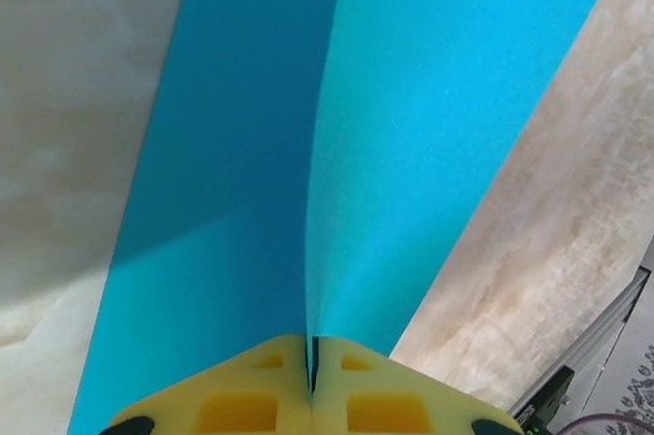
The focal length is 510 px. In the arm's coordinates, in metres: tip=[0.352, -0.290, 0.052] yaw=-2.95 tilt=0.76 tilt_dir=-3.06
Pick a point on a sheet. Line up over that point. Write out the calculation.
Sheet: pixel (421, 95)
Spot straight below the gripper: (212, 275)
Gap right in the image ≈ 0.070 m
Gap up in the image ≈ 0.025 m
Image right, in the arm's axes = (cos(yaw), sin(yaw)) = (cos(-2.95), sin(-2.95)) = (-0.982, -0.190)
Image up, in the arm's axes = (-sin(yaw), cos(yaw)) = (0.190, -0.982)
Move = gap right × image right + gap up × image up = 0.070 × (-0.982, -0.190) + 0.025 × (0.190, -0.982) = (-0.064, -0.038) m
Goal = tip + move = (0.352, -0.290) + (-0.064, -0.038) = (0.288, -0.328) m
Distance to move = √((-0.064)² + (-0.038)²) = 0.074 m
Lined up to begin with (within 0.02 m)? 0.074 ≥ 0.02, so no
